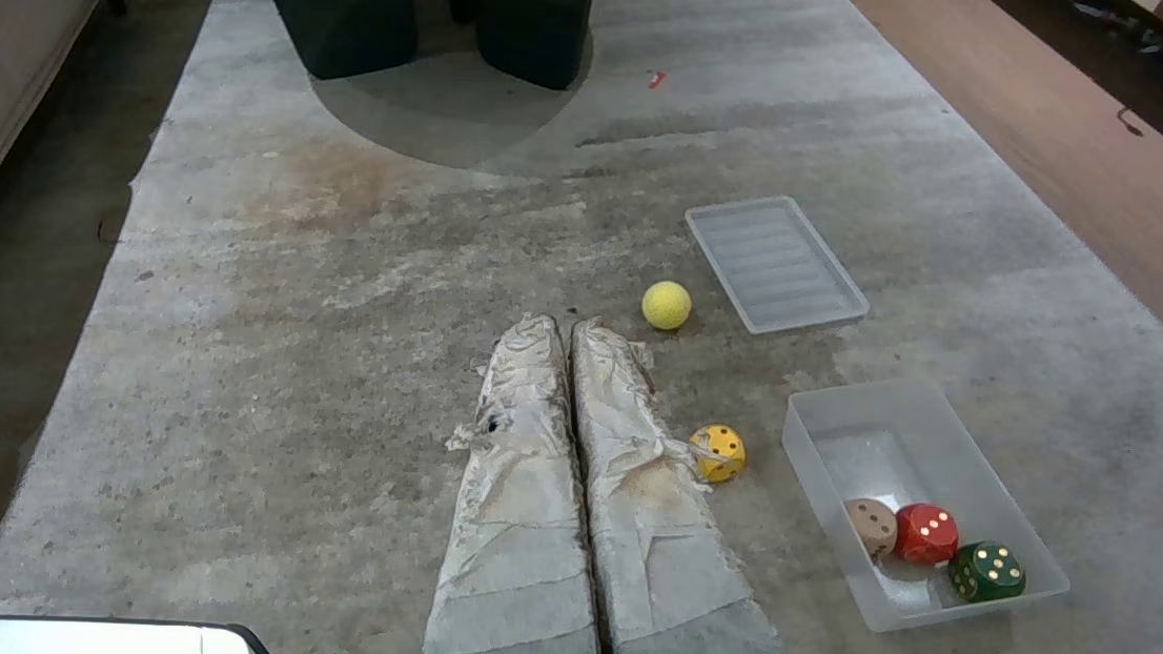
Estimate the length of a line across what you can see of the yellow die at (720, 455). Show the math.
Real span ~ 6.4 cm
Edges: (712, 425), (727, 479)
Span in the image = sqrt((727 - 712)**2 + (479 - 425)**2) = 56 px
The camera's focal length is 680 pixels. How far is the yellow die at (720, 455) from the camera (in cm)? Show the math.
Depth = focal length * real span / span in the image = 680 * 6.4 / 56 = 77.7 cm
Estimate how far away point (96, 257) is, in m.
1.112
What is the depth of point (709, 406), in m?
0.873
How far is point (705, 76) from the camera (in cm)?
137.3
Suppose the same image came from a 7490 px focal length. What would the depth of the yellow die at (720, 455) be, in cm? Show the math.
Depth = focal length * real span / span in the image = 7490 * 6.4 / 56 = 856.0 cm
